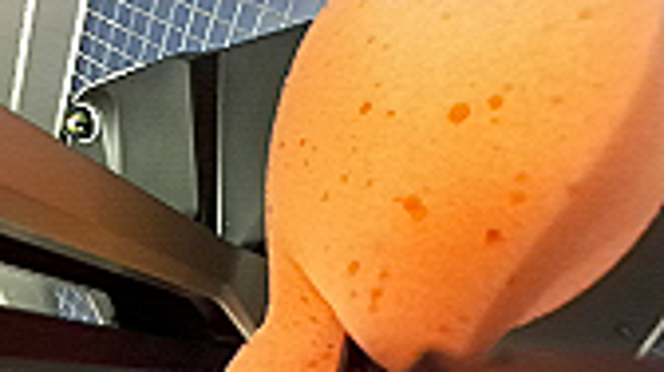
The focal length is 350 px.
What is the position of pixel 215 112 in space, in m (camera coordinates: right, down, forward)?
(-0.134, -0.096, 0.433)

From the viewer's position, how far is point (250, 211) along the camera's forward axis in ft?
1.361

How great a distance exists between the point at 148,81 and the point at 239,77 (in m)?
0.115

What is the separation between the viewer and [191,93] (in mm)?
410

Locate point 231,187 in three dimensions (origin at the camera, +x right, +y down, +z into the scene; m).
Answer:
(-0.112, -0.001, 0.423)

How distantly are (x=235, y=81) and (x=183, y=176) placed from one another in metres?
0.134

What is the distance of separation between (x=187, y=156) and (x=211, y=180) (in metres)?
0.039

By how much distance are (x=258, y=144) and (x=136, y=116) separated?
170 mm

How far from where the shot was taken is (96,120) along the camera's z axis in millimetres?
454

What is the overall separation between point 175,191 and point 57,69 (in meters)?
0.707

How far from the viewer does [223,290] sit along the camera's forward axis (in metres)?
0.207

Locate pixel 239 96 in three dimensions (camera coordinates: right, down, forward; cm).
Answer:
(-10.3, -11.4, 42.8)

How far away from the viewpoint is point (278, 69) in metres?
0.409

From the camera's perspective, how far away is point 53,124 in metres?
0.877

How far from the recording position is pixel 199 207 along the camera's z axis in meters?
0.409

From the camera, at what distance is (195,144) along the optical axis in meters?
0.411

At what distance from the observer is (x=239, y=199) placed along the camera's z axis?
0.420 m

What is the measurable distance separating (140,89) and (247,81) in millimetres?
139
